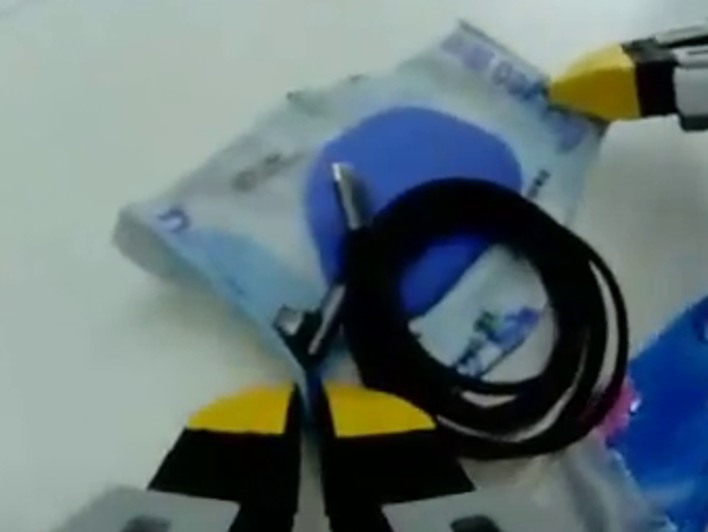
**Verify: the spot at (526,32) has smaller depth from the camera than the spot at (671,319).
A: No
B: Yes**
A

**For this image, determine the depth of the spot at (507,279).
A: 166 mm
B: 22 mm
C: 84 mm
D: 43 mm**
A

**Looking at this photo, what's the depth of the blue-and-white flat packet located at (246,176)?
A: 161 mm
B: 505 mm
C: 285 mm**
A

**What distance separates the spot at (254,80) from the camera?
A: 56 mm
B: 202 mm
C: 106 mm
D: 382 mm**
B

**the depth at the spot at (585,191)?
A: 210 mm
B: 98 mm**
A

